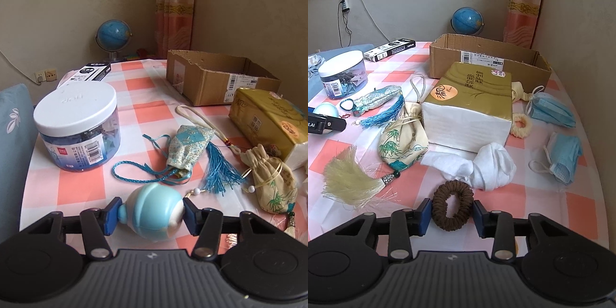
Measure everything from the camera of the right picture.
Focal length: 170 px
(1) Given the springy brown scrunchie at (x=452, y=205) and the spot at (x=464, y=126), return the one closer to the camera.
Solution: The springy brown scrunchie at (x=452, y=205).
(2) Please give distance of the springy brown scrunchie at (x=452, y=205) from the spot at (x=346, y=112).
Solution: 9.8 in.
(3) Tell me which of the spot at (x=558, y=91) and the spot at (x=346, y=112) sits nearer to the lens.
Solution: The spot at (x=346, y=112).
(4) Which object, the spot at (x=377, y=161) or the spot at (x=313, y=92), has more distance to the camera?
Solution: The spot at (x=313, y=92).
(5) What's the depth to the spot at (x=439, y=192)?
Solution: 5.9 in.
